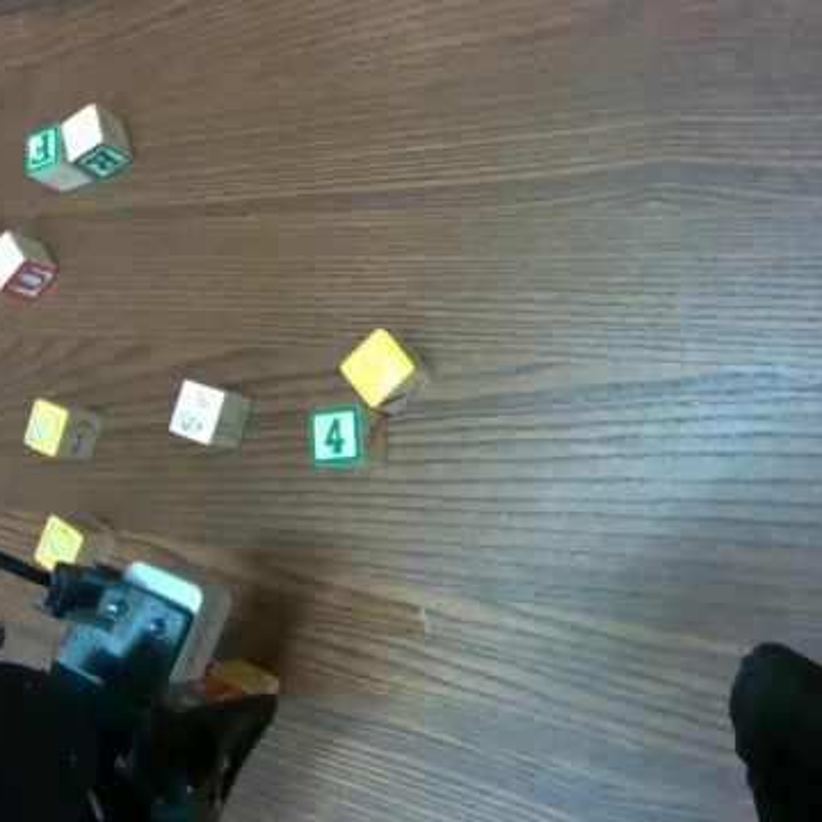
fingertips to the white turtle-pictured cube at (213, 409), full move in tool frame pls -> Go 95 millimetres to the left, 100 millimetres down and 300 millimetres forward.
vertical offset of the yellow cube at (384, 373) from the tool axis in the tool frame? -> In the gripper frame, the vertical correction needed to align with the yellow cube at (384, 373) is 67 millimetres down.
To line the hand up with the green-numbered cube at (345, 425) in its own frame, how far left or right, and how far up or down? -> To center the green-numbered cube at (345, 425) on the tool axis, the gripper moves 20 millimetres to the left and 93 millimetres down.
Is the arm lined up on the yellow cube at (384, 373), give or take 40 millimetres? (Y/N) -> N
